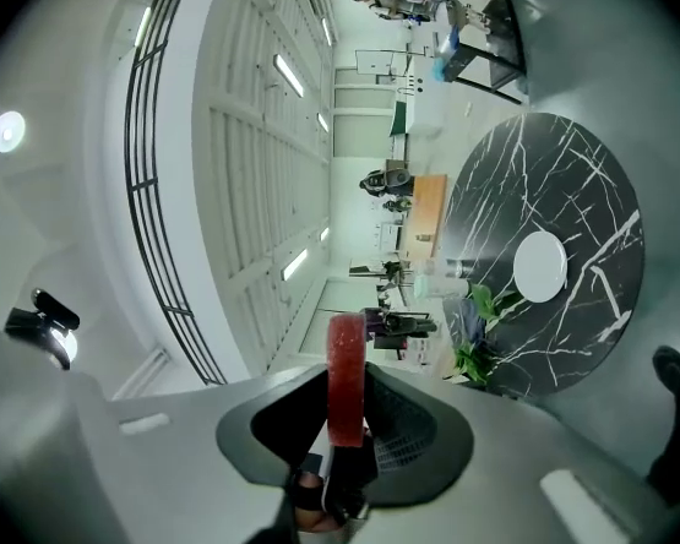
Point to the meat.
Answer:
(346, 351)

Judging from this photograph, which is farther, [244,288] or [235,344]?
[244,288]

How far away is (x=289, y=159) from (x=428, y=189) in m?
2.953

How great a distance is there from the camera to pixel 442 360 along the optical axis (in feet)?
8.568

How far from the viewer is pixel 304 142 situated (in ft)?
11.766

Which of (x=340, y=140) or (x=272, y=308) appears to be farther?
(x=340, y=140)

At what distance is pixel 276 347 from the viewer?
353.6cm

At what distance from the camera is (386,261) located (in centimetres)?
688.2

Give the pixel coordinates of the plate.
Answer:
(539, 267)

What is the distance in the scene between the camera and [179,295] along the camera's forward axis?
194.8 centimetres

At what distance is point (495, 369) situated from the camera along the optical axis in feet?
1.321

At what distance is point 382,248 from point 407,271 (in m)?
2.045

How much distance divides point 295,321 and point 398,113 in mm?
6856

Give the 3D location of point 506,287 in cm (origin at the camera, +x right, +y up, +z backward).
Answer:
(46.8, -4.1, -40.8)

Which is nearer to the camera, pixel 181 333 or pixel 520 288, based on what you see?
pixel 520 288

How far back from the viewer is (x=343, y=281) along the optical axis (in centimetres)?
698.2

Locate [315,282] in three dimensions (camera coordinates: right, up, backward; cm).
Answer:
(-86.0, -36.3, -643.6)

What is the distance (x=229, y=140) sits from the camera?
1741 mm

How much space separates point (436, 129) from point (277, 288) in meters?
4.547
